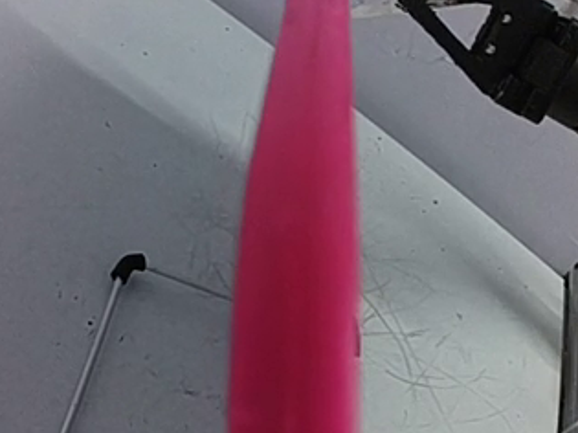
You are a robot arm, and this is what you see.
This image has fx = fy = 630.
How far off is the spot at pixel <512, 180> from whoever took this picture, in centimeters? around 74.2 centimetres
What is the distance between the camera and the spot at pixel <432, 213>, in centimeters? around 65.8 centimetres
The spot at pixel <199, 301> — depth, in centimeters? around 40.8 centimetres
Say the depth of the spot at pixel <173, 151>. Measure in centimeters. around 50.6 centimetres
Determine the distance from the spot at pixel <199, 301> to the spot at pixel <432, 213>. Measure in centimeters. around 33.3 centimetres
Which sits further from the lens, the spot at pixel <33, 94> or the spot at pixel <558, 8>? the spot at pixel <33, 94>
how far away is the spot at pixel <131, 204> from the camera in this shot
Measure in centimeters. around 43.8 centimetres
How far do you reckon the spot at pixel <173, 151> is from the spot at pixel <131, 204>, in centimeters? around 8.3 centimetres
